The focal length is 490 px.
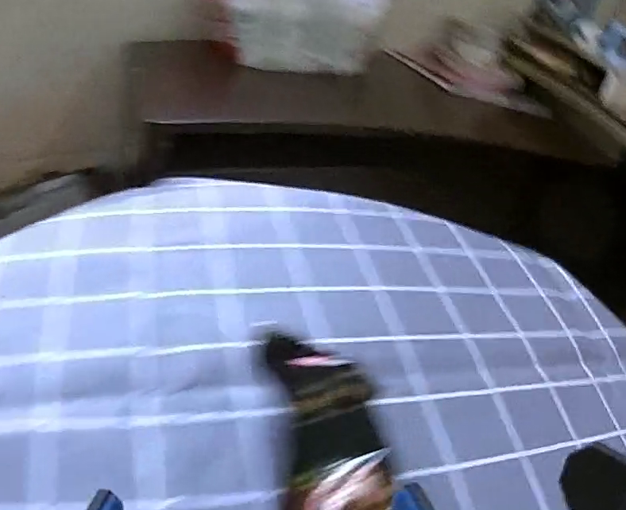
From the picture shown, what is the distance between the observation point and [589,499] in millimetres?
85

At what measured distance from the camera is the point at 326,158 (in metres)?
0.611

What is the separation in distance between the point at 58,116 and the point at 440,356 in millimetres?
877

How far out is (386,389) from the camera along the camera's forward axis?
0.648 feet

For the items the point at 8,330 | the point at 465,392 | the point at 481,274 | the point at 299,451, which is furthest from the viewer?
the point at 481,274

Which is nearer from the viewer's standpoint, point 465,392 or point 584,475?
point 584,475

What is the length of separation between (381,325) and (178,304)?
94mm

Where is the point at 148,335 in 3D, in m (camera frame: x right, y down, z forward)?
(-0.068, 0.032, 0.193)

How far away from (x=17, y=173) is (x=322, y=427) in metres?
0.953

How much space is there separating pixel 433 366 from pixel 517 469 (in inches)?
2.37

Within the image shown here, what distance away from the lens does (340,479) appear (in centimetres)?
14.1

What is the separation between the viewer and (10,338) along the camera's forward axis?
0.574 feet

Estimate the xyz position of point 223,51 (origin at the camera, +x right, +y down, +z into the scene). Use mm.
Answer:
(-136, -346, 761)

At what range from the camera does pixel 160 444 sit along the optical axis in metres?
0.155

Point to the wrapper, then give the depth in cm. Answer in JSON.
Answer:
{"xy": [328, 457], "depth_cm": 14.7}

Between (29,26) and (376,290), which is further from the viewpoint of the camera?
(29,26)

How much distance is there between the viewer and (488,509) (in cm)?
16.1

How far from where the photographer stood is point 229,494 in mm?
146
